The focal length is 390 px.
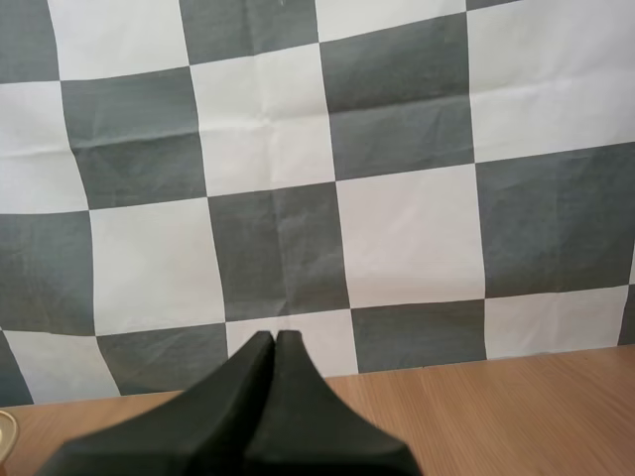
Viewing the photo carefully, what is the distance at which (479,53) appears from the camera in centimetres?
40.8

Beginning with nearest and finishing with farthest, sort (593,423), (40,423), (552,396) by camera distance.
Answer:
(593,423), (552,396), (40,423)

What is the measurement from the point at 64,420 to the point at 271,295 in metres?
0.275

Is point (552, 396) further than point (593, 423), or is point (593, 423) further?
point (552, 396)

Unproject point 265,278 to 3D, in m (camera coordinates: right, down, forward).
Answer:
(-0.067, 0.044, 0.474)

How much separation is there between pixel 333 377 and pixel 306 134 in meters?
0.294

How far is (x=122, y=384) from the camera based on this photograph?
18.86 inches

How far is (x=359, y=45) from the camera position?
0.424m

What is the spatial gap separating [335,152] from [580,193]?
271 mm

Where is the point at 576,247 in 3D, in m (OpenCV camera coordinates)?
(0.286, 0.006, 0.423)

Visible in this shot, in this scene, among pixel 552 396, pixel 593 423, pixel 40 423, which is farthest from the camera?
pixel 40 423

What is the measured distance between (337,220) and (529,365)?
0.915ft

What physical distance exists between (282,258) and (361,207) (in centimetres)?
11.4

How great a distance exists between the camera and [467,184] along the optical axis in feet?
1.417

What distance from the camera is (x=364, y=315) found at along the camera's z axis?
0.468 meters

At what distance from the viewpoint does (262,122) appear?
456mm

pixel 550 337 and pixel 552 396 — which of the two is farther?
pixel 550 337

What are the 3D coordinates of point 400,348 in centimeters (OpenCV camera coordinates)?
(9.8, 13.0, 46.7)

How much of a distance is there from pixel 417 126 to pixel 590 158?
0.185 m

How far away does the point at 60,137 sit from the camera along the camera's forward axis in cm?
46.4

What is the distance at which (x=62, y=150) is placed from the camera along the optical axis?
0.466 meters

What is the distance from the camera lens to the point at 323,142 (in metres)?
0.450

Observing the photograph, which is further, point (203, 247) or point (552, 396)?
point (203, 247)
